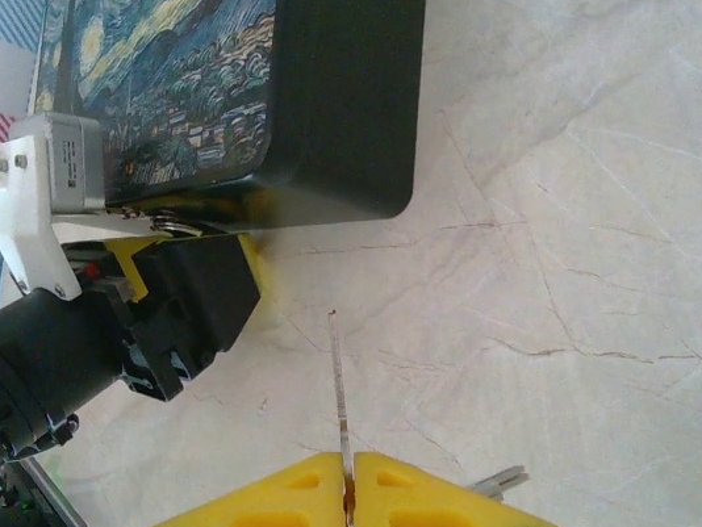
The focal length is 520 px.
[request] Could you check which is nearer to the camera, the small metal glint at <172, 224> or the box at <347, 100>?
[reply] the box
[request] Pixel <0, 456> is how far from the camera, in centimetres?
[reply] ~19.4 centimetres
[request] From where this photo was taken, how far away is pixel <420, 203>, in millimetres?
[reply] ~230 millimetres
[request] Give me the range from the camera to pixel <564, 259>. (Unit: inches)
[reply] ~7.3 inches
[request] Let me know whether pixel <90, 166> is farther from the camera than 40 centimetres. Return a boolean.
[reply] false
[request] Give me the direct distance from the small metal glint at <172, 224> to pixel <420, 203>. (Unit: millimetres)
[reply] ~122 millimetres
